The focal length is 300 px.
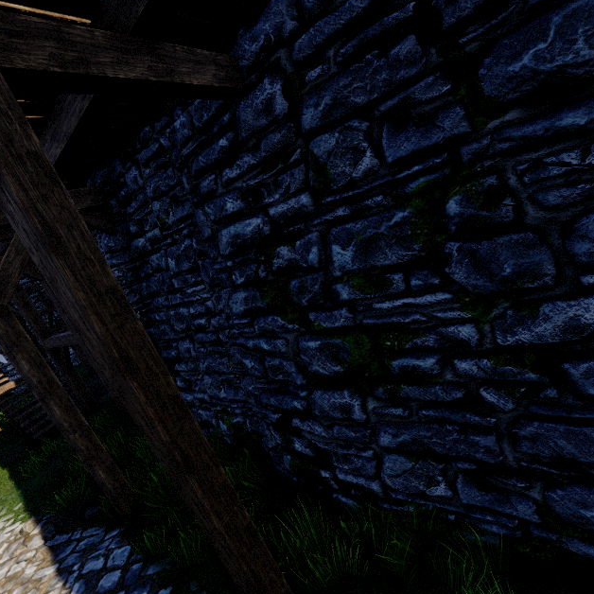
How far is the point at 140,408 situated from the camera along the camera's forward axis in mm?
2085

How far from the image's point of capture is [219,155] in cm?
370

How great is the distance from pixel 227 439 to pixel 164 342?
223cm

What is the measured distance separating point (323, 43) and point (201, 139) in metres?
1.86

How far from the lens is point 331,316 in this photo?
3416 mm

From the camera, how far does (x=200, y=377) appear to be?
5463 millimetres

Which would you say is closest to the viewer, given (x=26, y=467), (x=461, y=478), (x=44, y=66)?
(x=44, y=66)

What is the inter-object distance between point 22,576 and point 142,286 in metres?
4.96

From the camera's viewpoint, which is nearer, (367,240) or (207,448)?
(207,448)

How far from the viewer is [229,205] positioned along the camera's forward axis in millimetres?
3864

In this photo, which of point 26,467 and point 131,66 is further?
point 26,467

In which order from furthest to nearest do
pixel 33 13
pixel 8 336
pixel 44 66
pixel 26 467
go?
1. pixel 26 467
2. pixel 8 336
3. pixel 33 13
4. pixel 44 66

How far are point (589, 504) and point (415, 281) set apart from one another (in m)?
2.23

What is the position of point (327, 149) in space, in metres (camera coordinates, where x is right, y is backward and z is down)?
(0.29, -2.89, -1.41)

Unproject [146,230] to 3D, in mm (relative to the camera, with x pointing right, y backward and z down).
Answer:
(-2712, -5420, -1192)

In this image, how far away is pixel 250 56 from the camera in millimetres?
3086

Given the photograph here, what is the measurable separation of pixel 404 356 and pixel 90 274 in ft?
8.92

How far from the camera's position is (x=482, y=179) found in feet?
7.59

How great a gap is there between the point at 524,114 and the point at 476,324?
5.22ft

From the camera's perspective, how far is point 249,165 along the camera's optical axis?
11.5ft

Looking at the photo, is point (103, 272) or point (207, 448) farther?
point (207, 448)

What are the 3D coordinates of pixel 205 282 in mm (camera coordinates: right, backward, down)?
(-1442, -4763, -227)

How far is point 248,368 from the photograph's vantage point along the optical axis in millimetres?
4572
